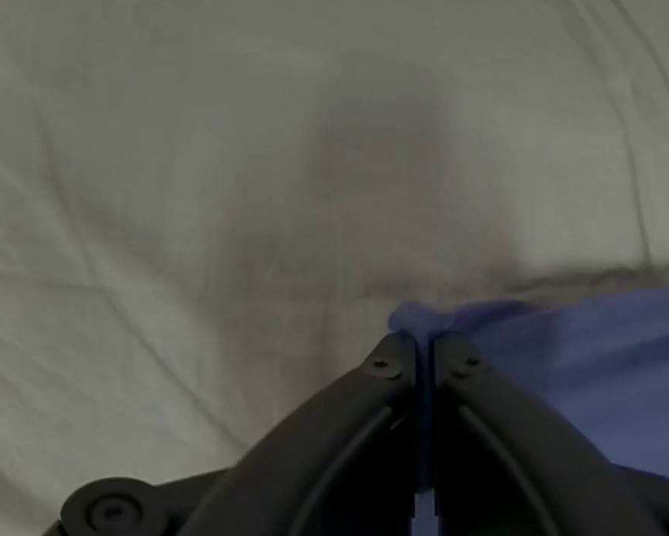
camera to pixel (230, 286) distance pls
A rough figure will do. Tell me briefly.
It's roughly 16 centimeters from the lens.
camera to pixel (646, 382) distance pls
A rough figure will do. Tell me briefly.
It's roughly 13 centimeters from the lens.
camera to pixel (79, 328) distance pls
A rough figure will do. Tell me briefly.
It's roughly 16 centimeters from the lens.
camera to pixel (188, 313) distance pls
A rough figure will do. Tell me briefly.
It's roughly 16 centimeters from the lens.
